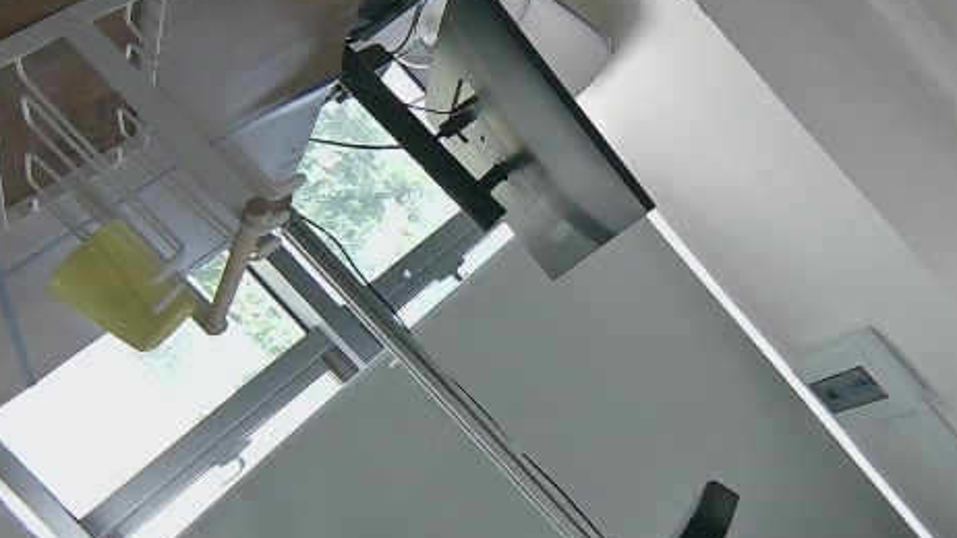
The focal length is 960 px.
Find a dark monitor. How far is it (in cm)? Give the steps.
Location: (529, 141)
Opposite edges: (439, 30), (603, 245)
Size in pixels = √((603 - 439)² + (245 - 30)²) = 270 px
Real size ≈ 31.7 cm
Distance = focal length · real size / size in pixels = 960 · 31.7 / 270 = 112.7 cm
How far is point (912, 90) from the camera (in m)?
2.430
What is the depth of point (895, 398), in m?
2.620
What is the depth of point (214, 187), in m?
0.599
